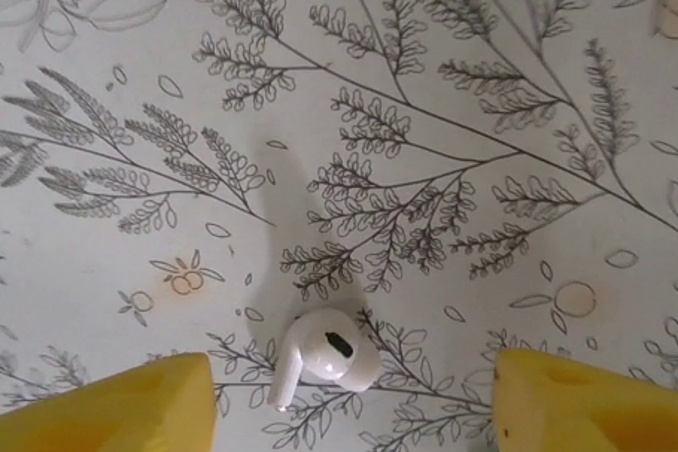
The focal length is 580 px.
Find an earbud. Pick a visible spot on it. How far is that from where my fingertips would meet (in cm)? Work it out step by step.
Where the fingertips would meet: pixel (354, 379), depth ≈ 9.3 cm
Earbud: pixel (324, 343), depth ≈ 13.1 cm
Ahead = object depth - fingertip depth = 13.1 - 9.3 = 3.8 cm
Right of the fingertips ≈ -0.6 cm
Down from the fingertips ≈ 0.6 cm
Distance = √(ahead² + right² + down²) = √(3.8² + (-0.6)² + 0.6²) = 3.9 cm
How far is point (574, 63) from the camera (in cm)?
12.3
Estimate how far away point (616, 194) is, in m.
0.127
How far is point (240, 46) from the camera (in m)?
0.134
